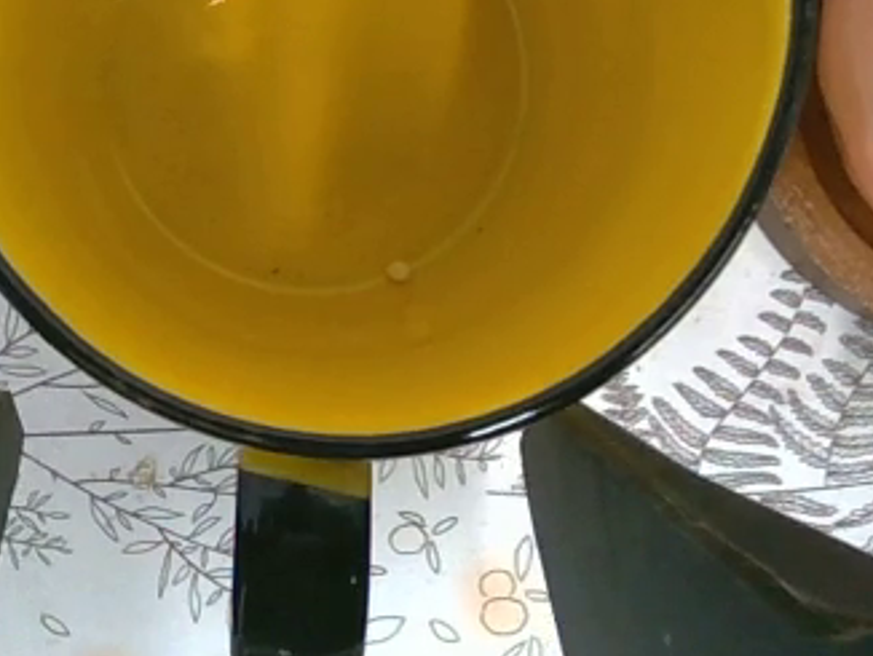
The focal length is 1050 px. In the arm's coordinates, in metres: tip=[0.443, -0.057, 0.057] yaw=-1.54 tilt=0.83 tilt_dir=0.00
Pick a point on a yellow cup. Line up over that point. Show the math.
Yellow cup: pixel (354, 30)
Spot straight below the gripper: (267, 415)
Gap right in the picture ≈ 0.014 m
Gap up in the picture ≈ 0.059 m
Picture right, in the arm's axes = (cos(yaw), sin(yaw)) = (cos(-1.54), sin(-1.54)) = (0.031, -1.000)
Picture up, in the arm's axes = (-sin(yaw), cos(yaw)) = (1.000, 0.031)
Move = gap right × picture right + gap up × picture up = 0.014 × (0.031, -1.000) + 0.059 × (1.000, 0.031) = (0.059, -0.012) m
Goal = tip + move = (0.443, -0.057) + (0.059, -0.012) = (0.502, -0.069) m
Length of the move = √(0.059² + (-0.012)²) = 0.060 m
Lined up already (within 0.02 m)? 0.060 ≥ 0.02, so no
